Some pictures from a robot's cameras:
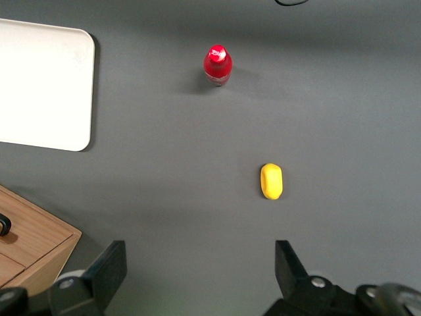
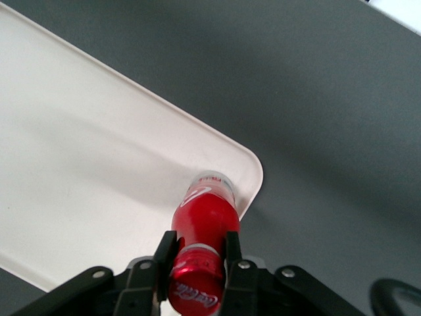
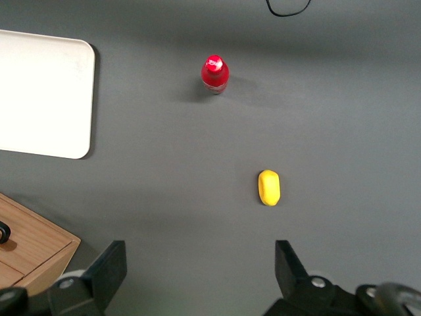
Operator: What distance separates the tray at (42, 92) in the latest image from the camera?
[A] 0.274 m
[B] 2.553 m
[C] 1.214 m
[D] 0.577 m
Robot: D
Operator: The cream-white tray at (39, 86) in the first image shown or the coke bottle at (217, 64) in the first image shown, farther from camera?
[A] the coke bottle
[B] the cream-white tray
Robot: B
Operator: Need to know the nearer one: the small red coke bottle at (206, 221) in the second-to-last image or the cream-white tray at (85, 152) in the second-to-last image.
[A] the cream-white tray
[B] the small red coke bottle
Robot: B
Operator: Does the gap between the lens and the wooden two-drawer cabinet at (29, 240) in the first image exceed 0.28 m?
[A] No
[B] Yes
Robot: B
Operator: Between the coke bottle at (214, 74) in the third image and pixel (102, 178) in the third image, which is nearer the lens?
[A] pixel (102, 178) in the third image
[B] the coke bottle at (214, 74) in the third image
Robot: B
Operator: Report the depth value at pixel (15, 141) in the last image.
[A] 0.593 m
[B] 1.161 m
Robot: A
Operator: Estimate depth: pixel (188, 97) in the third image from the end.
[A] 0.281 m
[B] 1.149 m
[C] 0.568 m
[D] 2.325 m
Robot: C
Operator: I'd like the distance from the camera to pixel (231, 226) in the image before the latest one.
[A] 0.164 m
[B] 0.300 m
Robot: A
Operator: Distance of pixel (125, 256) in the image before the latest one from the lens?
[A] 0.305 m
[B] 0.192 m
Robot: A
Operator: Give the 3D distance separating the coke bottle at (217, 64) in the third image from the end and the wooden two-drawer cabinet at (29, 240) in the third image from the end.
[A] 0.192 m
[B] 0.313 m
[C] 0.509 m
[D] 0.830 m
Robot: C
